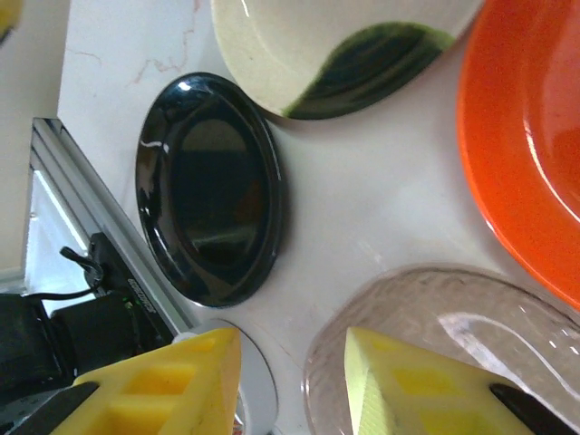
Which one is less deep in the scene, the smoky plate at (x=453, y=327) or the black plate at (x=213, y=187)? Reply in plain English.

Looks like the smoky plate.

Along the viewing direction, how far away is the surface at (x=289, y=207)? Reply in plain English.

It's roughly 20.2 centimetres from the lens.

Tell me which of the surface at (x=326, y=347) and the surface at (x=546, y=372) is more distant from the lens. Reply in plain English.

Looks like the surface at (x=326, y=347).

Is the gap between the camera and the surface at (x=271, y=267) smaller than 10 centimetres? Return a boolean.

False

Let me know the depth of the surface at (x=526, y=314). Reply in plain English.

About 13.1 centimetres from the camera.

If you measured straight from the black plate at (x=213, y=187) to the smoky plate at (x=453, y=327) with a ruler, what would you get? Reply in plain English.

About 15.9 centimetres, straight-line.

